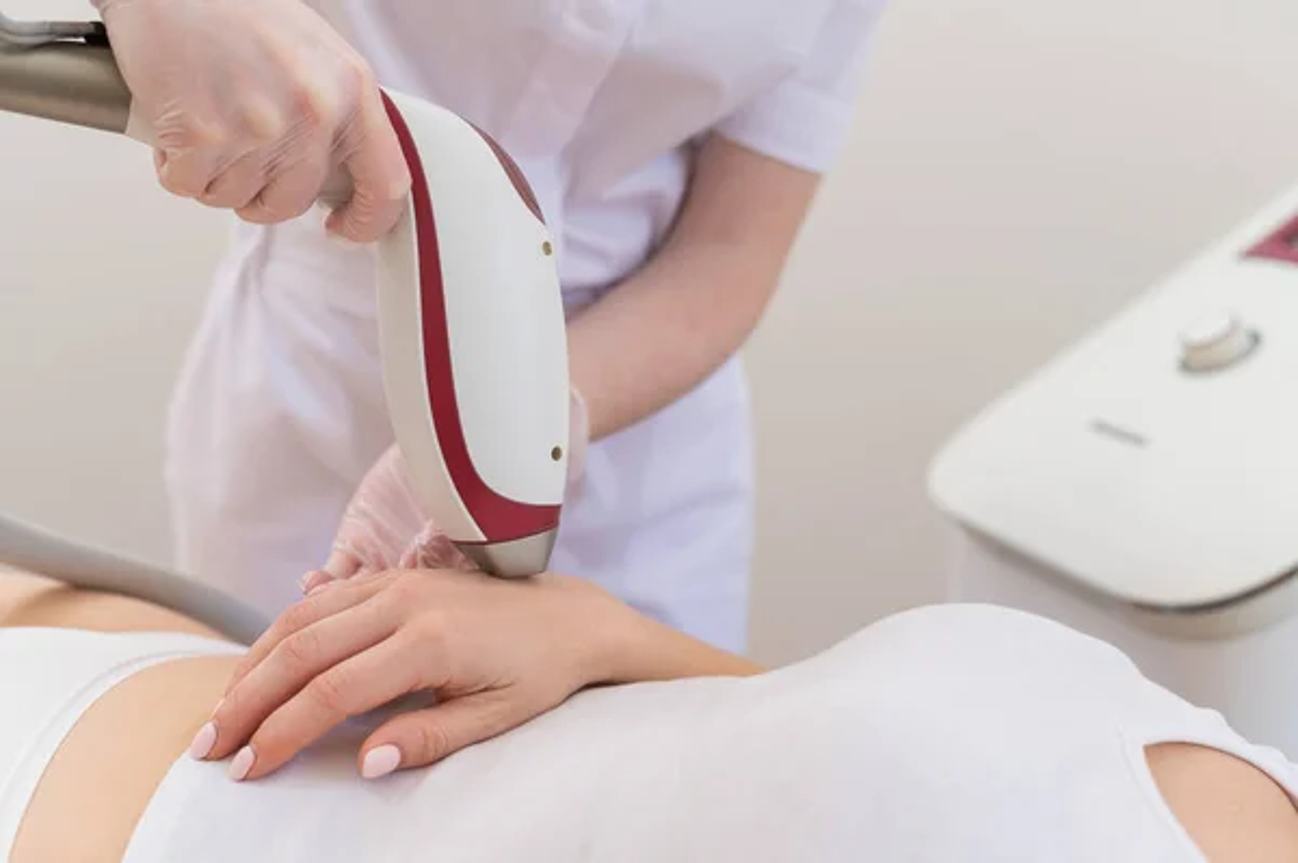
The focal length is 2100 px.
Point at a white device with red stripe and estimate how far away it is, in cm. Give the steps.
Position in the image: (474, 342)
Edge pixels: (440, 109), (505, 576)
Size in pixels = √((505 − 440)² + (576 − 109)²) = 472 px
Real size ≈ 18.5 cm
Depth = focal length × real size ÷ size in pixels = 2100 × 18.5 ÷ 472 = 82.3 cm
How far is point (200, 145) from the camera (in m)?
0.682
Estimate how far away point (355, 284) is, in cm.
111.1
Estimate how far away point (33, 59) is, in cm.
69.0
